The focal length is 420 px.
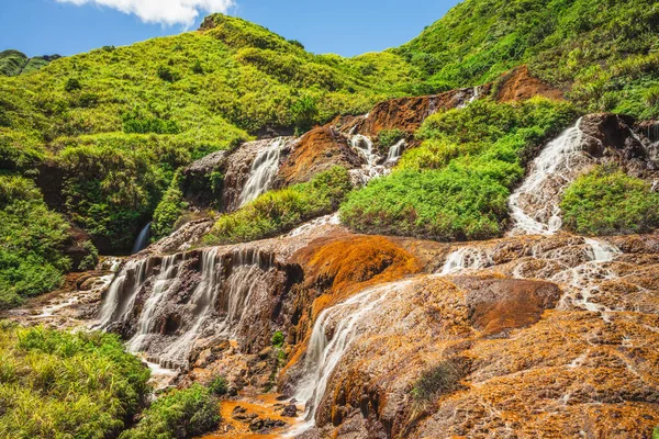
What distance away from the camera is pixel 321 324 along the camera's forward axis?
10.8 meters

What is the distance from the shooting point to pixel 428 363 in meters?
6.78

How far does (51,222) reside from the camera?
25438 mm

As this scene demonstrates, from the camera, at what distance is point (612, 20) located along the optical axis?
1096 inches

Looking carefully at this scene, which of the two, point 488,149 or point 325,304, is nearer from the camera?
point 325,304

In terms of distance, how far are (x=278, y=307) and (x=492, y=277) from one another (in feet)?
24.0

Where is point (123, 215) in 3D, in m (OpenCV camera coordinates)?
(-14.11, -0.26, 28.81)

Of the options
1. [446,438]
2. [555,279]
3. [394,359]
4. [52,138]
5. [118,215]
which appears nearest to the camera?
[446,438]

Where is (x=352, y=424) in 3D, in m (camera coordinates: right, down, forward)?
(0.38, 3.43, 7.05)

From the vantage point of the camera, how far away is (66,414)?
788 centimetres

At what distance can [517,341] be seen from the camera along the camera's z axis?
680cm

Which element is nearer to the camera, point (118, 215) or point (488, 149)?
point (488, 149)

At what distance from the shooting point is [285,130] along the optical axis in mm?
45406

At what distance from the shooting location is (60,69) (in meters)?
50.2

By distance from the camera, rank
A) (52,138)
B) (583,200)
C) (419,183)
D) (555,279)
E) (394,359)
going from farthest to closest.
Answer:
(52,138)
(419,183)
(583,200)
(555,279)
(394,359)

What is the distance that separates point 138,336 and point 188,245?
7.68 meters

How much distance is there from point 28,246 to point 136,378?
18.4 meters

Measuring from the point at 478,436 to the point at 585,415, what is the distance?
1259 millimetres

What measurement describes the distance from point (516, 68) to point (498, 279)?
2316 centimetres

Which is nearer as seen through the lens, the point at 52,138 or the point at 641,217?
the point at 641,217

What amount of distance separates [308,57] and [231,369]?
2382 inches

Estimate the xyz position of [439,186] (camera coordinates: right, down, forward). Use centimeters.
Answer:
(474, -144, 1806)

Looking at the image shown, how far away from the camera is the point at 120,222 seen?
28.6 m
